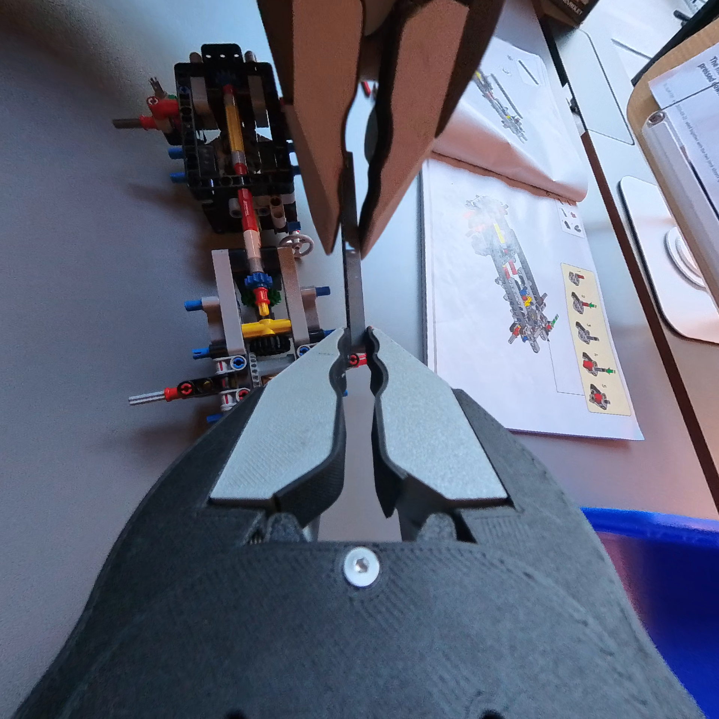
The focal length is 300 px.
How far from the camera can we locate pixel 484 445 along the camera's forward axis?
0.251 feet

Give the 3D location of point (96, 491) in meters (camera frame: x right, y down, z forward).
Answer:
(-0.127, 0.064, 0.145)

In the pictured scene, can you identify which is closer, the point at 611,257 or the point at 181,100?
the point at 181,100

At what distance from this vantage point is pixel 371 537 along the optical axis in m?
0.174

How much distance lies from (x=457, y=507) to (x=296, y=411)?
0.048 m

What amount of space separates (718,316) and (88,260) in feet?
1.970

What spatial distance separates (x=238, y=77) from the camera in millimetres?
179

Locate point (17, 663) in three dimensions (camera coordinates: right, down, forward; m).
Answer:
(-0.138, 0.123, 0.122)

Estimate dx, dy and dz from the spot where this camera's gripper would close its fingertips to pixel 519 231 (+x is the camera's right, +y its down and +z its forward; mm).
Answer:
(155, -109, 138)

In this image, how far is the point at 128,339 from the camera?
0.170 meters

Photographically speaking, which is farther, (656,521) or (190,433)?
(190,433)

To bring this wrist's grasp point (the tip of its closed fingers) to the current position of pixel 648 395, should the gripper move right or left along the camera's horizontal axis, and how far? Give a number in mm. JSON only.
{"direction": "right", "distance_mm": 268}

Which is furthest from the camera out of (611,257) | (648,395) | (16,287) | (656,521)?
(611,257)

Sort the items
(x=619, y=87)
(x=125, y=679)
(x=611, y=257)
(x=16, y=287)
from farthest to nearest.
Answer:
(x=619, y=87) > (x=611, y=257) > (x=16, y=287) > (x=125, y=679)

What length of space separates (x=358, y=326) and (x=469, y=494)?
0.098 m

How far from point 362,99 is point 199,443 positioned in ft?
1.151

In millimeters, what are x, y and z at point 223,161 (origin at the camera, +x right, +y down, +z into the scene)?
(-79, -115, 175)

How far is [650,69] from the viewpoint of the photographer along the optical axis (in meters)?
0.309

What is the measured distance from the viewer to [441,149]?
0.940 ft

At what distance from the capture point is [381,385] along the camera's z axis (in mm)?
101

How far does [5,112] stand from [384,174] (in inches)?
9.75

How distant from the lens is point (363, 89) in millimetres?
296

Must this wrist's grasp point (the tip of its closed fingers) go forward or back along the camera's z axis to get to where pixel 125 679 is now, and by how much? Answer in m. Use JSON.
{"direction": "back", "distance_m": 0.114}

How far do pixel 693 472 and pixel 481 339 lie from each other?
9.07 inches

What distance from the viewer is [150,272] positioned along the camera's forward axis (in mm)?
185

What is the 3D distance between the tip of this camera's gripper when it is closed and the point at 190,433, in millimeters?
107
